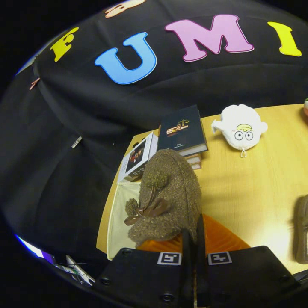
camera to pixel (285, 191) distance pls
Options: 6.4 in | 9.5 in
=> 9.5 in
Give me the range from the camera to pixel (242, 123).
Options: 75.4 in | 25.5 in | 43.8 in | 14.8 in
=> 14.8 in
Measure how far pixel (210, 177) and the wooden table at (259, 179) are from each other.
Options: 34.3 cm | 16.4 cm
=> 16.4 cm
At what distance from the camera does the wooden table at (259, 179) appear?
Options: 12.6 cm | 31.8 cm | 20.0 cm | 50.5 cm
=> 31.8 cm
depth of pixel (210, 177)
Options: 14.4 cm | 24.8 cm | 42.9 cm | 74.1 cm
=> 42.9 cm
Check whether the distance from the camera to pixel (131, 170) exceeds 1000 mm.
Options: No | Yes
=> No
